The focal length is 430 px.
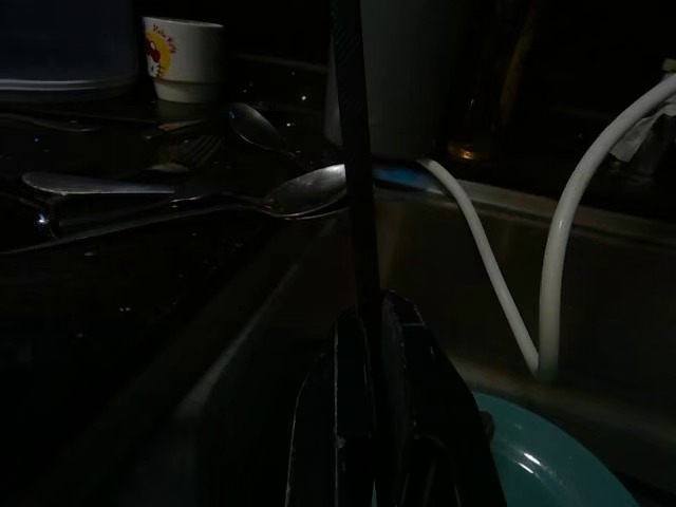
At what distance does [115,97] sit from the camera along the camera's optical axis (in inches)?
17.73

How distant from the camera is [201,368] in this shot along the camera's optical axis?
6.83 inches

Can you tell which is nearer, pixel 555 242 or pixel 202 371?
pixel 202 371

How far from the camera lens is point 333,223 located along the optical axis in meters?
0.304

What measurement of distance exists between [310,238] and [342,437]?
215mm

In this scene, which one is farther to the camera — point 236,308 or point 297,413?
point 236,308

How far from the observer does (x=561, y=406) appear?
39.5cm

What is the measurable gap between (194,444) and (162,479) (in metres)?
0.015

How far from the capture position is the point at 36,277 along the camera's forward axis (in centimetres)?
17.4

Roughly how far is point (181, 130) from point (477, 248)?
0.928ft

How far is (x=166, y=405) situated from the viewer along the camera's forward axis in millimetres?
155

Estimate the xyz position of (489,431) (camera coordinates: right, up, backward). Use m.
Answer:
(0.103, -0.126, -0.287)

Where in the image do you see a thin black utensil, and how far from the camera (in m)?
[353, 160], 0.088 m

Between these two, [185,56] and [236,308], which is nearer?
[236,308]

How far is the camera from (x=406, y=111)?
1.168 feet

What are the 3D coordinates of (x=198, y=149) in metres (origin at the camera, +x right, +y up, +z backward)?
(-0.105, 0.073, -0.314)

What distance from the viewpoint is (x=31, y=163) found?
10.94 inches

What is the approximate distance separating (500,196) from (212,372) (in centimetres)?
30.5
